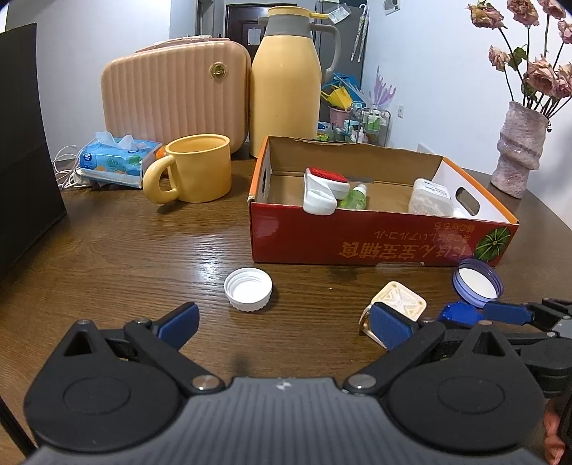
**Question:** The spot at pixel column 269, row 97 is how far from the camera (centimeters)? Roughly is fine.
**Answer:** Around 44 cm.

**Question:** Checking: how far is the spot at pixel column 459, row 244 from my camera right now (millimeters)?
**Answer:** It's 253 mm away.

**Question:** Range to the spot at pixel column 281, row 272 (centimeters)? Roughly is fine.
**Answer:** Looks like 26 cm.

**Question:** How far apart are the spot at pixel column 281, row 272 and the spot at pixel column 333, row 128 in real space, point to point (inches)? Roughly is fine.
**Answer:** Roughly 106 in.

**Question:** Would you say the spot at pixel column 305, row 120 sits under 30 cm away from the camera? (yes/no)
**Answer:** no

